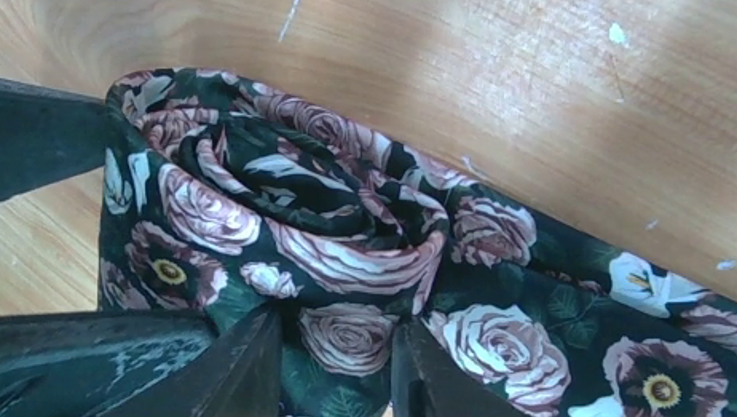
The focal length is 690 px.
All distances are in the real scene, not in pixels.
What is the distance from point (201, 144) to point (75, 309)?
0.478ft

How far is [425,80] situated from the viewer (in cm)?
14.8

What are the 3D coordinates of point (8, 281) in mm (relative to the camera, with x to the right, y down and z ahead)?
(-147, 30, 275)

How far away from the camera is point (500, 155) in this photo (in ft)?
0.475

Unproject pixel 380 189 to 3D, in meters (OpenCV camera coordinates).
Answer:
(0.003, -0.004, 0.148)

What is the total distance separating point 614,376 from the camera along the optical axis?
0.136 meters

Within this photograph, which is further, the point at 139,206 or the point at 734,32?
the point at 139,206

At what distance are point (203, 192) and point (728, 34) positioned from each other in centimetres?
9.6

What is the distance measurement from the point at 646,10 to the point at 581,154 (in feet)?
0.094

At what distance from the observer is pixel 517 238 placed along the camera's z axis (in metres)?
0.143

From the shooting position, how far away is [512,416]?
3.39 inches

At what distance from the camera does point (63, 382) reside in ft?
0.419

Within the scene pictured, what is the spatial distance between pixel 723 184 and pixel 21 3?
0.653 ft

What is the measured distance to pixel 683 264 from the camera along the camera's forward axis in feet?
0.435

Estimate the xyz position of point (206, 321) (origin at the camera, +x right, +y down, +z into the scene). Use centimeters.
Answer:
(-3.4, 2.4, 14.2)

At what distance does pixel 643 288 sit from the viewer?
133 mm

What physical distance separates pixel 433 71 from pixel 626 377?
7.4 cm

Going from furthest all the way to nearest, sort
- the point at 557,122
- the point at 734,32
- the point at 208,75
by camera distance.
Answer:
the point at 208,75, the point at 557,122, the point at 734,32

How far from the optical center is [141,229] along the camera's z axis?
0.140 meters

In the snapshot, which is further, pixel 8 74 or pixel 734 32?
pixel 8 74

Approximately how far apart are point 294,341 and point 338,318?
0.037 ft

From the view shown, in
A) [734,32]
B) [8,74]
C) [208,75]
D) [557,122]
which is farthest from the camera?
[8,74]
